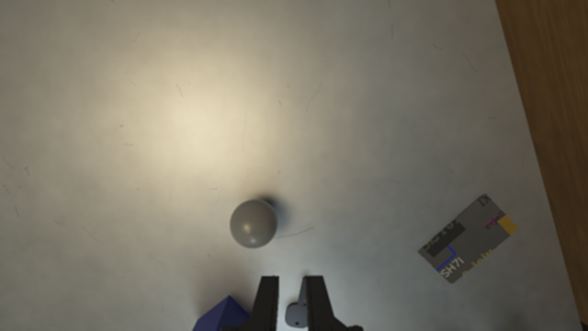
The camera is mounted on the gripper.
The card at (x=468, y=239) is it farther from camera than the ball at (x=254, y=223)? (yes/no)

yes

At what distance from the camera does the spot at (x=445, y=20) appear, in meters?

0.199

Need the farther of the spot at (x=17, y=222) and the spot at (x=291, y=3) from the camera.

spot at (x=17, y=222)

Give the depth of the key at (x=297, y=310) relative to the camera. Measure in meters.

0.247

